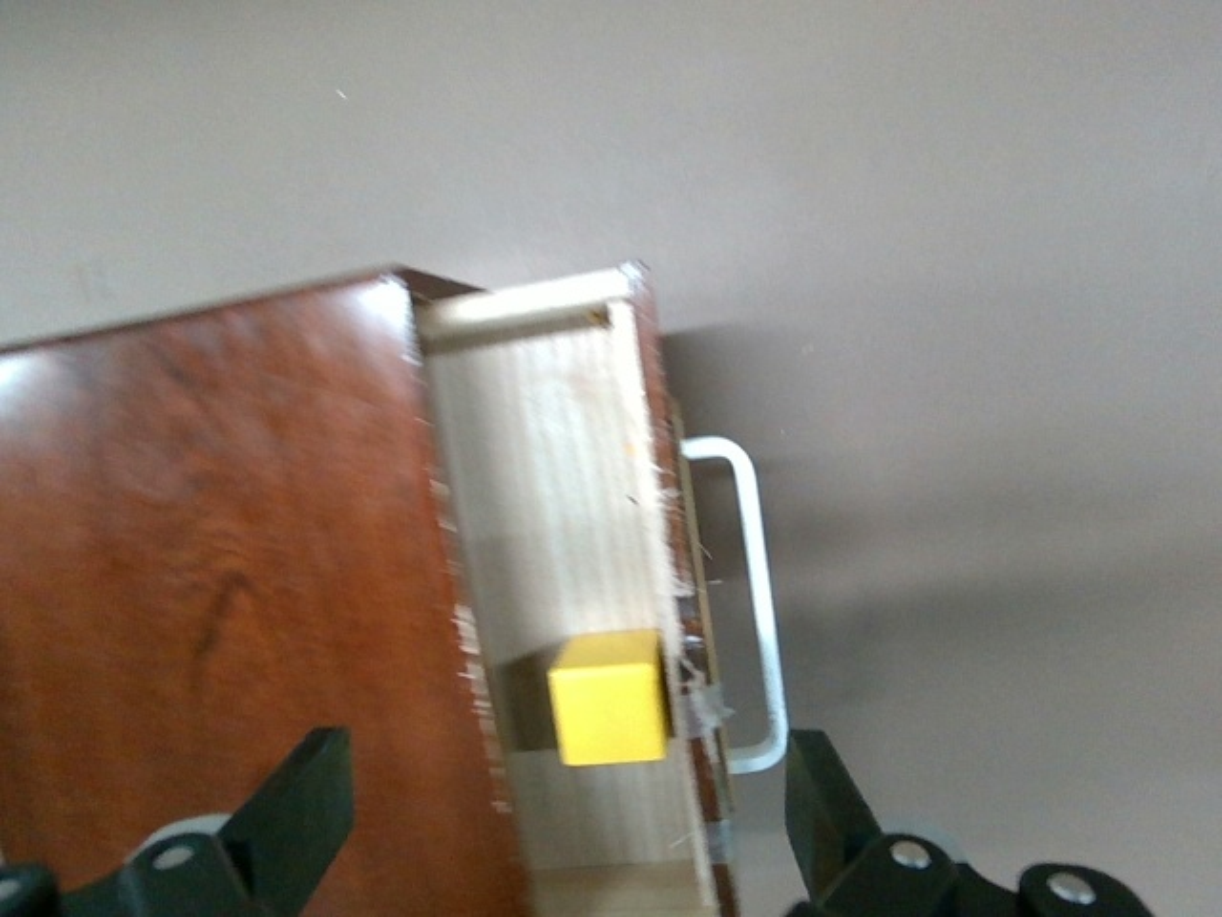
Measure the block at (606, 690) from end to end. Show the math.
Real size ~ 5.6 cm
Edge pixels: (601, 632), (613, 762)
Size in the image = sqrt((613 - 601)**2 + (762 - 632)**2) = 131 px
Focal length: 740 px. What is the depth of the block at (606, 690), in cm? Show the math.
Depth = focal length * real size / size in the image = 740 * 5.6 / 131 = 31.6 cm
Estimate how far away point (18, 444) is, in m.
0.325
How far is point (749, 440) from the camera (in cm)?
48.6
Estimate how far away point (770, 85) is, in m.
0.451
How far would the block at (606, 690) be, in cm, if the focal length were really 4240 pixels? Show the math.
Depth = focal length * real size / size in the image = 4240 * 5.6 / 131 = 181.3 cm
